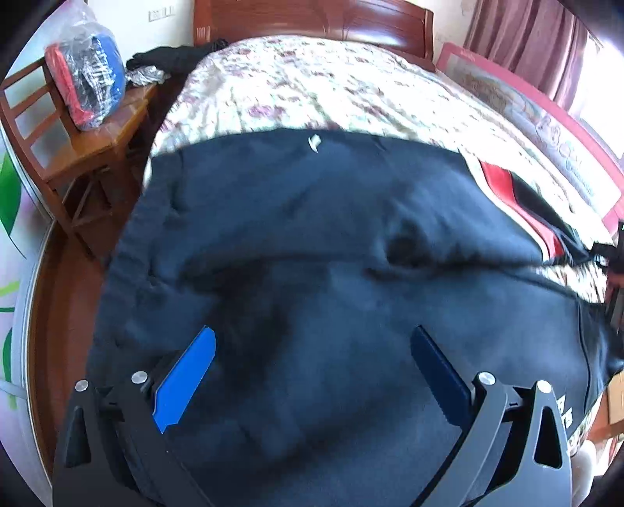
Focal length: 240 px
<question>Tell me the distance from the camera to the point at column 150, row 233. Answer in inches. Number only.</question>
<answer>6.2</answer>
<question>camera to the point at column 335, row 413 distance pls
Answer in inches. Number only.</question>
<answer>4.7</answer>
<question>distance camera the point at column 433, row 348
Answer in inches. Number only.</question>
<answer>3.3</answer>
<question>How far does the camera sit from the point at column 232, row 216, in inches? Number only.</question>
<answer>7.4</answer>
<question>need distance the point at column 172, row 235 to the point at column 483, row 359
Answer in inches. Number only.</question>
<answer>10.5</answer>
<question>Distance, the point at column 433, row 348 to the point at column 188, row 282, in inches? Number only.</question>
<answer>5.8</answer>
